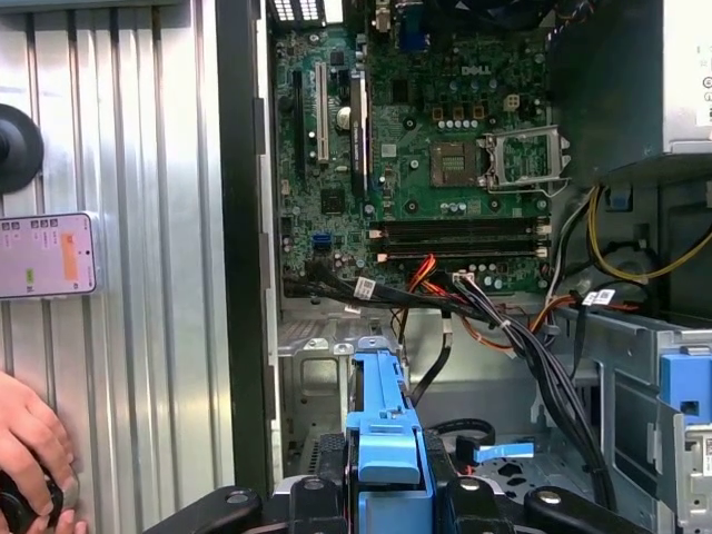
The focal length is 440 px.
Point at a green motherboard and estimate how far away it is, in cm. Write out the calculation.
Position in the image: (465, 89)
Opposite edges: (408, 274), (413, 54)
Span in pixels = sqrt((413 - 408)^2 + (274 - 54)^2) = 220 px
True span: about 19.8 cm
Depth = focal length * true span / span in pixels = 440 * 19.8 / 220 = 39.6 cm
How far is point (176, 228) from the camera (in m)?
0.418
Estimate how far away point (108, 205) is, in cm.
41.7
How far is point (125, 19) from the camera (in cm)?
41.0
